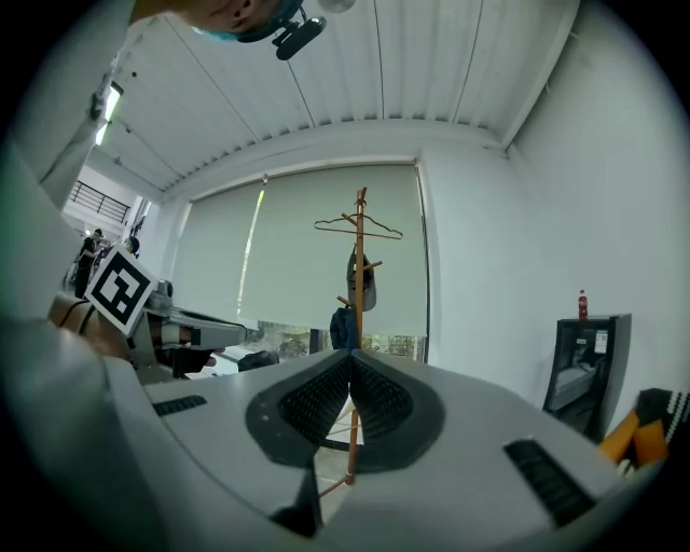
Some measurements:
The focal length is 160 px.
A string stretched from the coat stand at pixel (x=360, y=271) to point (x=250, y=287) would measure 4.3 ft.
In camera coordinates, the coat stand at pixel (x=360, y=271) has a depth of 2.3 ft.
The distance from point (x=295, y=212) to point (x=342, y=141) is 2.9 ft.
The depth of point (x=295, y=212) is 5.1 ft.
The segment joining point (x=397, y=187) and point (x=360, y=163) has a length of 1.6 ft.
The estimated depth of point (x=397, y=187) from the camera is 4.7 ft.
